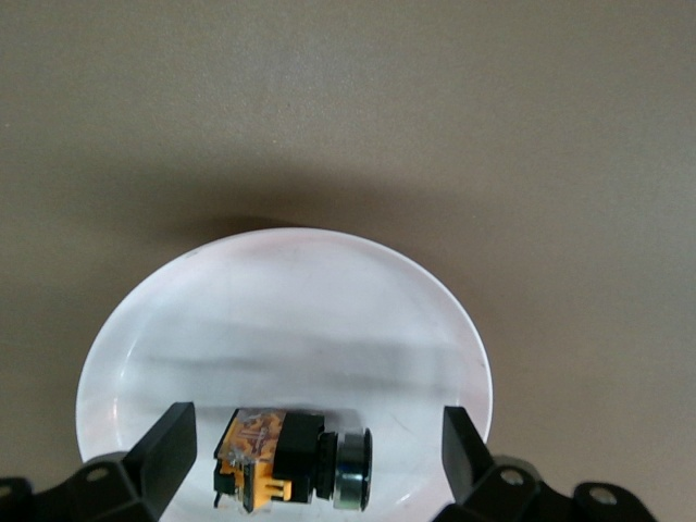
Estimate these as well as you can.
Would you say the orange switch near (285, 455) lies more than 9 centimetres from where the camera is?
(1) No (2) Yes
2
